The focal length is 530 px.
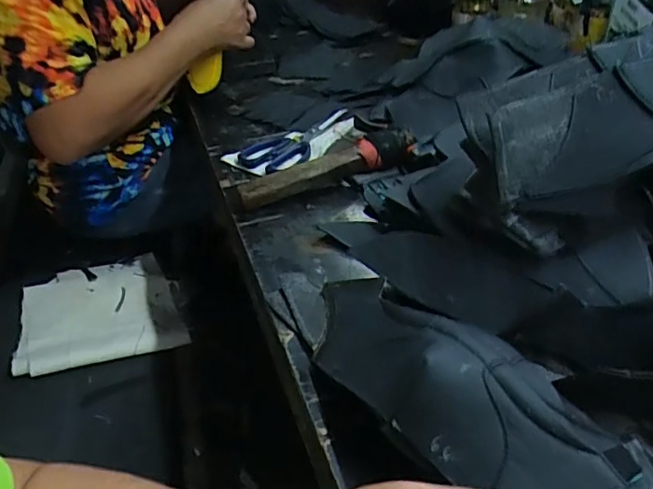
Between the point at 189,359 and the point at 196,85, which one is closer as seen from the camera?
the point at 189,359

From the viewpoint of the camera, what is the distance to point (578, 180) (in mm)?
398

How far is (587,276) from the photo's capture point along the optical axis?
1.359ft

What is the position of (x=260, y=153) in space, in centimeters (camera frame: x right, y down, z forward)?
(-8.4, -11.6, 68.2)

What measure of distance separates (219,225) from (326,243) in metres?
0.51

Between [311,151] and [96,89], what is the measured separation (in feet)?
0.95

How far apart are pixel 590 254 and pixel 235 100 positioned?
2.052 feet

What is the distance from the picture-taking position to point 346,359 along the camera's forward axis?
40.0cm

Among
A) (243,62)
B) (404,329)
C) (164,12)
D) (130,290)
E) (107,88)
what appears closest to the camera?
(404,329)

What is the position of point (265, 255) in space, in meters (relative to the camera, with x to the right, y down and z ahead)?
(-0.063, 0.011, 0.549)

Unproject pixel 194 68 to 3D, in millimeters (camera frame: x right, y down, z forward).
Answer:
(-204, -272, 823)

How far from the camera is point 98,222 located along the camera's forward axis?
0.91 meters

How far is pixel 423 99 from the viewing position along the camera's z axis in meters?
0.65

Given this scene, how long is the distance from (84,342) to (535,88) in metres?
0.65

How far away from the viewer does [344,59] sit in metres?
0.89

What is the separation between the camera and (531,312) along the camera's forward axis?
0.41 meters

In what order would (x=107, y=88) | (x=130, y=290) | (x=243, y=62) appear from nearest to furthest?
(x=107, y=88), (x=130, y=290), (x=243, y=62)

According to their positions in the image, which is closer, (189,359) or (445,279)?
(445,279)

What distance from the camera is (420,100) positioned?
647 mm

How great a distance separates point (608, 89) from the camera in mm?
387

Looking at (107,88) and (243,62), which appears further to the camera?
(243,62)

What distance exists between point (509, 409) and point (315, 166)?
35.9cm

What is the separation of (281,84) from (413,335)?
613mm
